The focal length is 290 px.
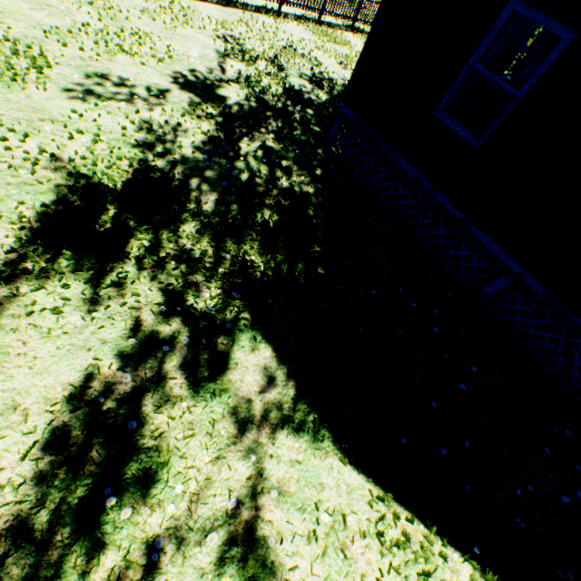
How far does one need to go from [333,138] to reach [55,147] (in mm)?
5627

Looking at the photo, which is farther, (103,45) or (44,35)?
(103,45)

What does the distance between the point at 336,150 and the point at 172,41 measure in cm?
561

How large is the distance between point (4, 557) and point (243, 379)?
2.28 metres

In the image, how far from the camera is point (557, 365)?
518cm

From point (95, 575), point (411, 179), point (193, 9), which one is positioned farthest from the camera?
point (193, 9)

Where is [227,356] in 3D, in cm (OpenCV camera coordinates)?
(-79, 82, 363)

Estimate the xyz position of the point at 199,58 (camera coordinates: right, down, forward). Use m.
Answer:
(-2.50, -6.35, 7.95)

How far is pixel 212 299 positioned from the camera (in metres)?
3.96

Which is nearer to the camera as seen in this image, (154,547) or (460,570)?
(154,547)

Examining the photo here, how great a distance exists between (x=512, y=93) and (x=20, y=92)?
8.07 meters

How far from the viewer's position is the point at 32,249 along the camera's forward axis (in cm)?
361

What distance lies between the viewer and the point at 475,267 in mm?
5680

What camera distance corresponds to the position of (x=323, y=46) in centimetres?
1198

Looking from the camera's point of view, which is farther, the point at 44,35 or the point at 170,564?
the point at 44,35

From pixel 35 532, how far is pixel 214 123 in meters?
7.00

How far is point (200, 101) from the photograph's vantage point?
6.75 m

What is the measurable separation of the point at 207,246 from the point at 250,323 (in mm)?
1438

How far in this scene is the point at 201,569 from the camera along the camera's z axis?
2.47 meters

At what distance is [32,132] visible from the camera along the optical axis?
15.2ft

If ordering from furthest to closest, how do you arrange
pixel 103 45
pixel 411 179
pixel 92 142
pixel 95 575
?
pixel 103 45 > pixel 411 179 > pixel 92 142 > pixel 95 575

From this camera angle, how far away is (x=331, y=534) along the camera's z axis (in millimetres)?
2699

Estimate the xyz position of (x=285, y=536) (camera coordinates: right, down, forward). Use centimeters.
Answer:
(-5, 226, 267)
